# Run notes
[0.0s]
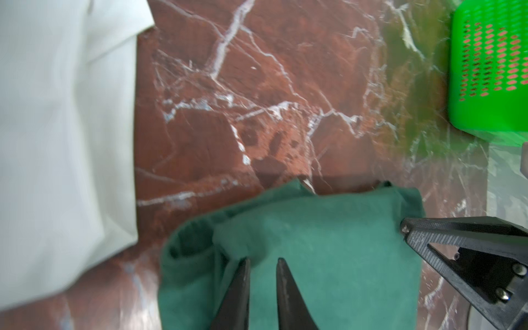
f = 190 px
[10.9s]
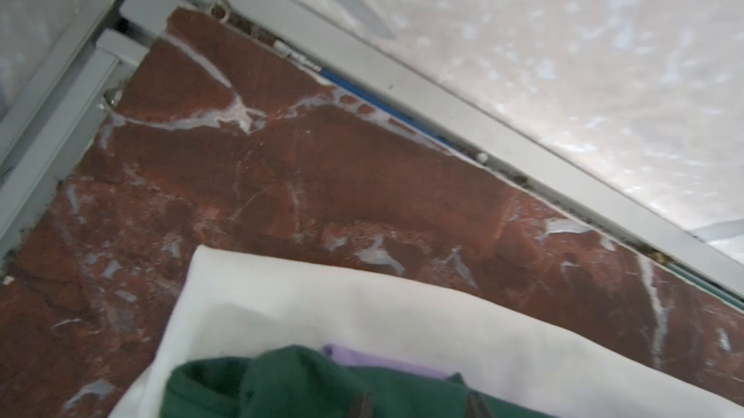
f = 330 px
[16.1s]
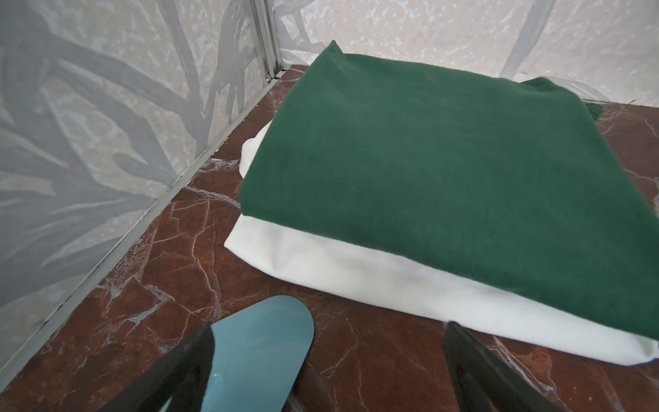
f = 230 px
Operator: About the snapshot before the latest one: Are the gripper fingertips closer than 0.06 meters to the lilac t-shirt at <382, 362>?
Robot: yes
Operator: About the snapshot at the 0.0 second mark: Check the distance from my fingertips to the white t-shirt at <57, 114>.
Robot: 0.106 meters
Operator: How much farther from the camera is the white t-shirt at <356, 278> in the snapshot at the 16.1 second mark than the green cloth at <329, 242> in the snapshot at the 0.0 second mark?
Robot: 0.021 meters
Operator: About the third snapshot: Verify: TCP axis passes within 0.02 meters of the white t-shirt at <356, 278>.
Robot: no
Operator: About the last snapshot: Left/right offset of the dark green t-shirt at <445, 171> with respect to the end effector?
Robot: right 0.076 meters
